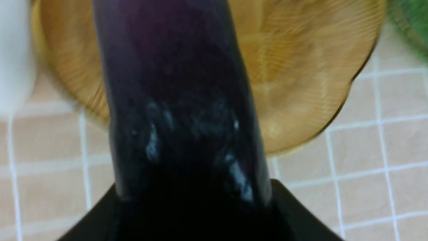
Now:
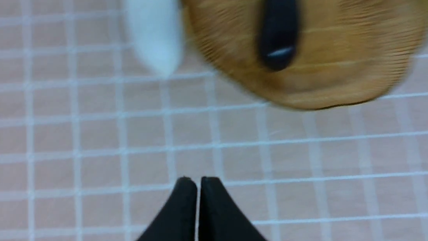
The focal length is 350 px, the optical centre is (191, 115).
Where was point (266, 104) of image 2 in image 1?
hidden
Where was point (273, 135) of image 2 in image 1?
hidden
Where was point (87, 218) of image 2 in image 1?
out of view
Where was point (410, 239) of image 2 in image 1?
out of view
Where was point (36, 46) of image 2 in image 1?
out of view
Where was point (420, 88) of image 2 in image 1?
[361, 115]
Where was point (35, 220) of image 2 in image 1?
out of view
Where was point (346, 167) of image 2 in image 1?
hidden
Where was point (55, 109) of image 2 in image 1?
out of view
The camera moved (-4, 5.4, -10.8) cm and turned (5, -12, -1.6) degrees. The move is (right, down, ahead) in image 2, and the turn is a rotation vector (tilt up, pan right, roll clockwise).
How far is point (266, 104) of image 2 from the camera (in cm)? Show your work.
Match in image 1: hidden, so can't triangulate
Estimated depth ≈ 35.7 cm
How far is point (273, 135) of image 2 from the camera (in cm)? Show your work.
Match in image 1: hidden, so can't triangulate
Estimated depth ≈ 35.1 cm
